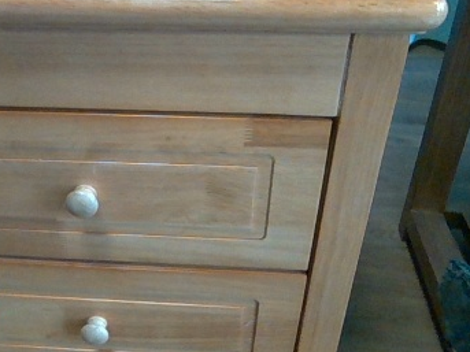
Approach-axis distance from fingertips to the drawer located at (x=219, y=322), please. Approximately 27.9 cm.
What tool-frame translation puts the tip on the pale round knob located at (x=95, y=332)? About 6.9 cm to the left, 32.3 cm down and 27.2 cm forward.
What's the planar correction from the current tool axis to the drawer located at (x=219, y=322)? Move the gripper 4.5 cm to the right and 31.8 cm down.
